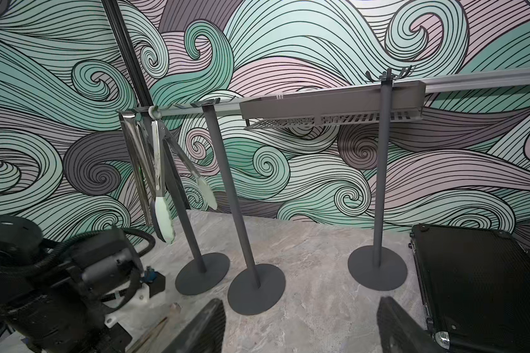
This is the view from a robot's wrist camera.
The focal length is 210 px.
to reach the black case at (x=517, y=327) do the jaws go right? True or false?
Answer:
true
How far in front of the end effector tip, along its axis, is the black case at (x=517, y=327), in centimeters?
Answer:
Something like 14.7 cm.
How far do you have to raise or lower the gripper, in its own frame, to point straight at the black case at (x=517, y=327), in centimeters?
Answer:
It's 24.3 cm down in the gripper's frame.
